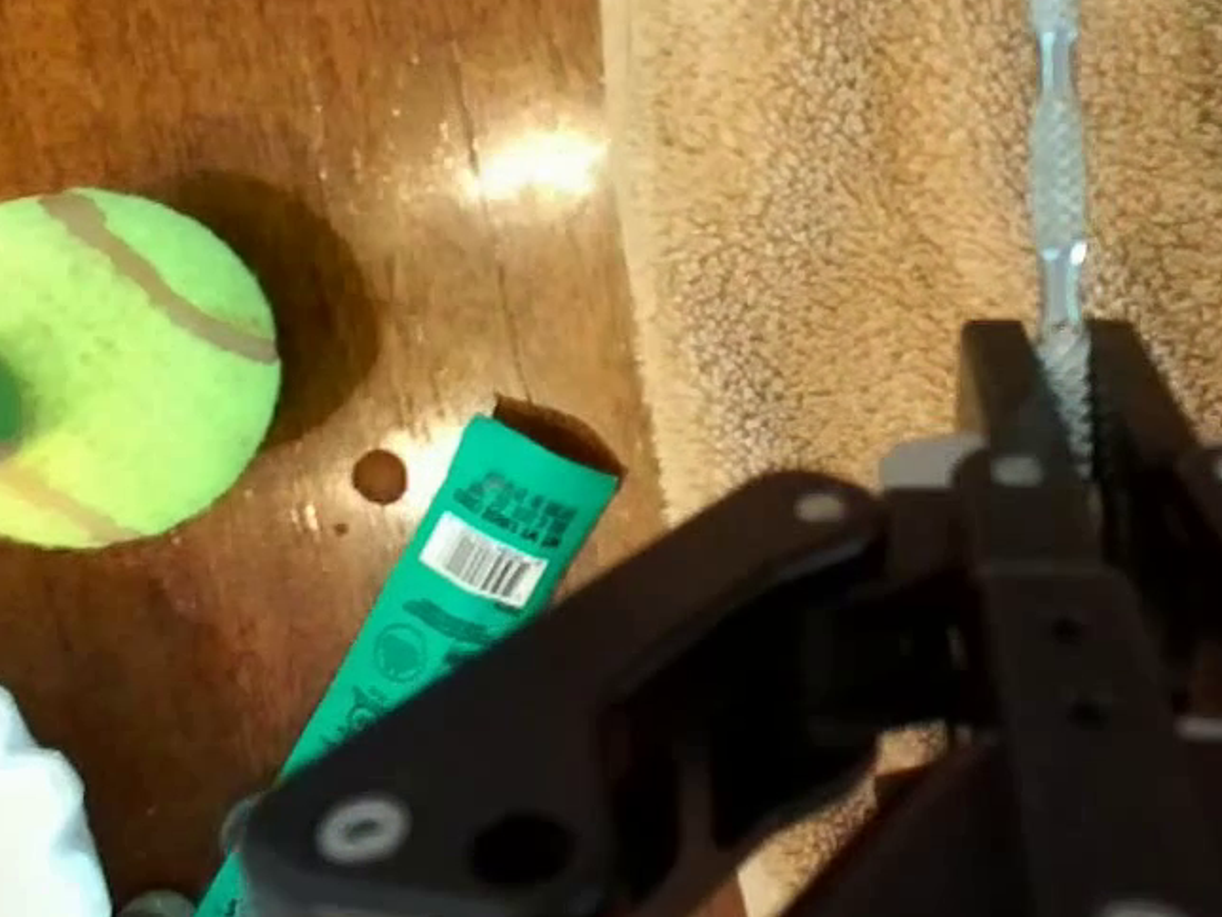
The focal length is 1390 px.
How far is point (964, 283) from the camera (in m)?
0.26
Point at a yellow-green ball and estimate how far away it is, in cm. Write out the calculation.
Pixel: (82, 281)
Endpoints: (31, 197), (146, 535)
Apparent size = √((146 − 31)² + (535 − 197)²) = 357 px
True size ≈ 6.1 cm
Depth = focal length × true size / apparent size = 1390 × 6.1 / 357 = 23.8 cm
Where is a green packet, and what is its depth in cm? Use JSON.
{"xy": [520, 500], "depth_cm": 26.8}
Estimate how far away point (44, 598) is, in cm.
29.4
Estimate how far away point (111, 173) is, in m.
0.28
